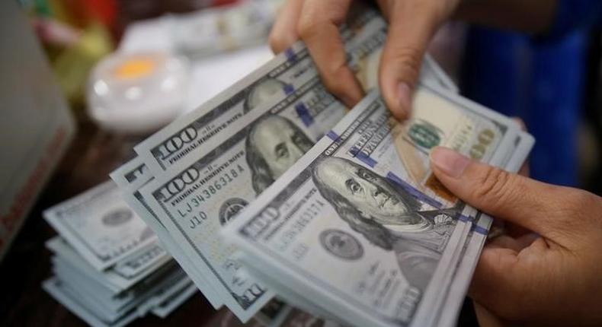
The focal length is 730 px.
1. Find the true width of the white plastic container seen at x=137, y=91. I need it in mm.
Close to 70mm.
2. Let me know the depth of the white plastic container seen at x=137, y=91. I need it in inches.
That's 19.2in.
